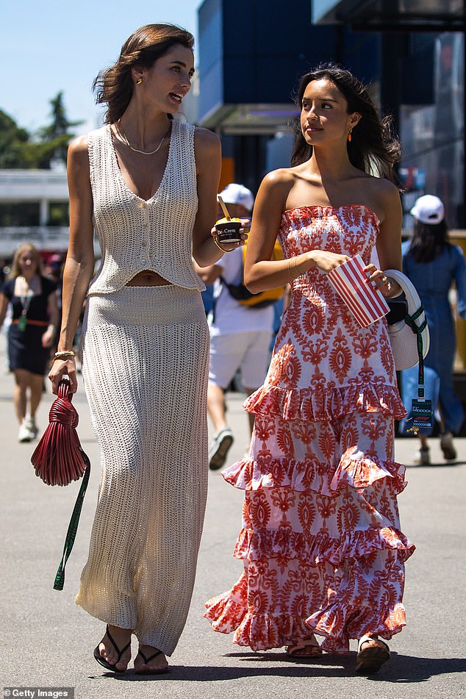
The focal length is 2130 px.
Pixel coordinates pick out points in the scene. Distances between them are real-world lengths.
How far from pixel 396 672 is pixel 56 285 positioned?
49.3 ft

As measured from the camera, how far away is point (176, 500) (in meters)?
7.47

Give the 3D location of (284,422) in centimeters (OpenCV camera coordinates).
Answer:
(19, 27, 784)

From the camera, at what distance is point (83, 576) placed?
7.46 meters

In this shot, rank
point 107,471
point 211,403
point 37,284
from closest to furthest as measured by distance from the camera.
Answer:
point 107,471 → point 211,403 → point 37,284

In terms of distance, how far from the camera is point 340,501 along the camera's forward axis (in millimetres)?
7644

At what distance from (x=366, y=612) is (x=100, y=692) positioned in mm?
986

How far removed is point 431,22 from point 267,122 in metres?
16.9

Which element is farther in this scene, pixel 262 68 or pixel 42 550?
pixel 262 68

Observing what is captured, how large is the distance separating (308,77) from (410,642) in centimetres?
221

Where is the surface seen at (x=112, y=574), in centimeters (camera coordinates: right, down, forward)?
(-41, 78, 735)

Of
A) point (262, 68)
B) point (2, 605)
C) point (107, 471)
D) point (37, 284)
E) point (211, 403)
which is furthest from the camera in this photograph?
point (262, 68)

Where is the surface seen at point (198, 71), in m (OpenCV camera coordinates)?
(-0.73, -5.82, 44.69)

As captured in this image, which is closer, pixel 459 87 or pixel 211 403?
pixel 211 403

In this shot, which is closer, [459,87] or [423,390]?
[423,390]

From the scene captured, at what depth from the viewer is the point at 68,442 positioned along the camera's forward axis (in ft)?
24.7

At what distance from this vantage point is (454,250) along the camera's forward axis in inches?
660

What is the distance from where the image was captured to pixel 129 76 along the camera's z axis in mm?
7683

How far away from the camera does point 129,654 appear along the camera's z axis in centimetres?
744

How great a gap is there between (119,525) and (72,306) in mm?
819

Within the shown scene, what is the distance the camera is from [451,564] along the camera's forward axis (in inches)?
425

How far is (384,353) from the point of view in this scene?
7.83 meters

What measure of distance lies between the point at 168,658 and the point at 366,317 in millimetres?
1499
